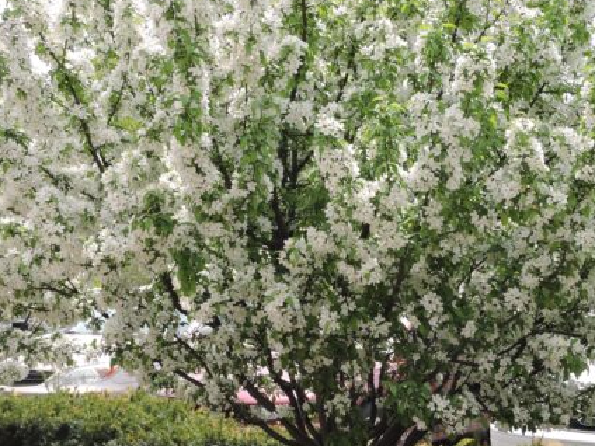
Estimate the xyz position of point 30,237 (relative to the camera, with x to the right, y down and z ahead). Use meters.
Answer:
(-1.55, 0.08, 5.25)

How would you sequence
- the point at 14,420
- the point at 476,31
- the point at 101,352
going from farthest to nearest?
the point at 14,420
the point at 101,352
the point at 476,31

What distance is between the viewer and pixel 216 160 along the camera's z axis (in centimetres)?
472

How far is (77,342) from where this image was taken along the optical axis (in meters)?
7.21

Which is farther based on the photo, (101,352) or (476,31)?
(101,352)

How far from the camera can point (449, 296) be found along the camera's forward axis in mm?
4480

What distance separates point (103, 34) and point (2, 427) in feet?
12.4

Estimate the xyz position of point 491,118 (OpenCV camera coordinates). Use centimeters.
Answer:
(92, -49, 415)

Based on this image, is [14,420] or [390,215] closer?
[390,215]

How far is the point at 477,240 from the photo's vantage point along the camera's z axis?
14.7ft

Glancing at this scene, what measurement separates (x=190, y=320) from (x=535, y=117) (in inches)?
88.2

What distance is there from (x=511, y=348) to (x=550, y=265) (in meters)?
0.64

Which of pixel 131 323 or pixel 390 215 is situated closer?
pixel 390 215

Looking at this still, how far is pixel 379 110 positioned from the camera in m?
4.33

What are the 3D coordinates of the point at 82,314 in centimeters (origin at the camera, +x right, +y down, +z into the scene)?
(-136, 58, 573)

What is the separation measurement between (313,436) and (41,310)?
1.87 metres

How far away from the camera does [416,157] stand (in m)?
4.51

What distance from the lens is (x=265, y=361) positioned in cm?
506

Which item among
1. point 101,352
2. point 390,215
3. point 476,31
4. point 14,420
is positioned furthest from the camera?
point 14,420

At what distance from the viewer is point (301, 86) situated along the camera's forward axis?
191 inches

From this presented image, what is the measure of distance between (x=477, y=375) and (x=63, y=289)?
2.60 meters

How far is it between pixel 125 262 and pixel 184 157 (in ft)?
2.21

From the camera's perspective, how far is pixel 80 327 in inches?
607
